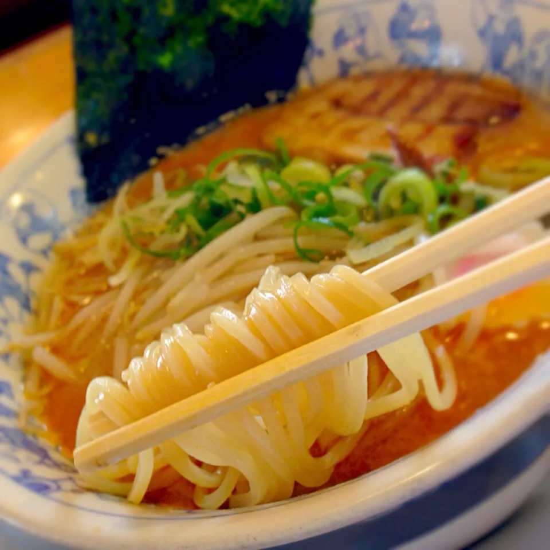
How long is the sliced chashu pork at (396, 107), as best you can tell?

About 8.8 centimetres.

